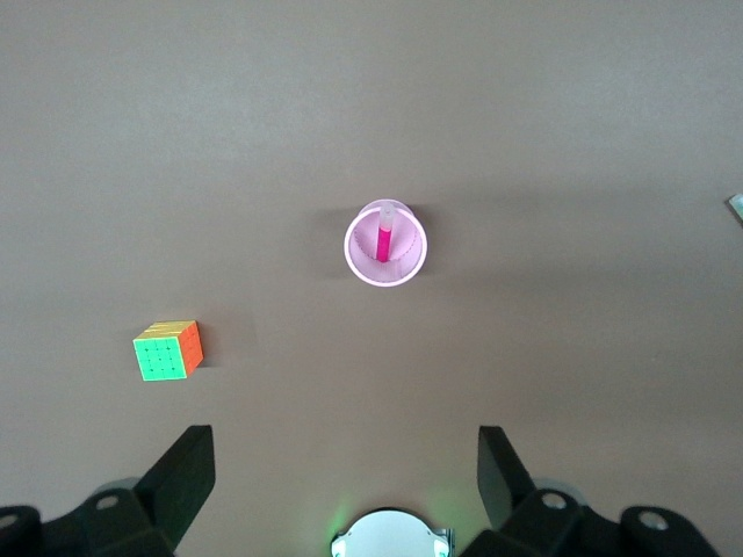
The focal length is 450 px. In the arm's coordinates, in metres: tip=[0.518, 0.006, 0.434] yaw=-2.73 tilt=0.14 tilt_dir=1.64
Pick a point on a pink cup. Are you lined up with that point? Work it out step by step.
Pink cup: pixel (386, 246)
Where the gripper would land: (382, 258)
Error right in the image ≈ 0.006 m
Error up in the image ≈ 0.019 m
Image right, in the arm's axes = (cos(yaw), sin(yaw)) = (cos(-2.73), sin(-2.73)) = (-0.916, -0.400)
Image up, in the arm's axes = (-sin(yaw), cos(yaw)) = (0.400, -0.916)
Move = error right * image right + error up * image up = 0.006 * (-0.916, -0.400) + 0.019 * (0.400, -0.916) = (0.002, -0.020) m
New position = tip + move = (0.518, 0.006) + (0.002, -0.020) = (0.520, -0.014) m
Distance to move = sqrt(0.002^2 + (-0.020)^2) = 0.02010 m
Lined up (within 0.02 m)? 0.02010 >= 0.02, so no
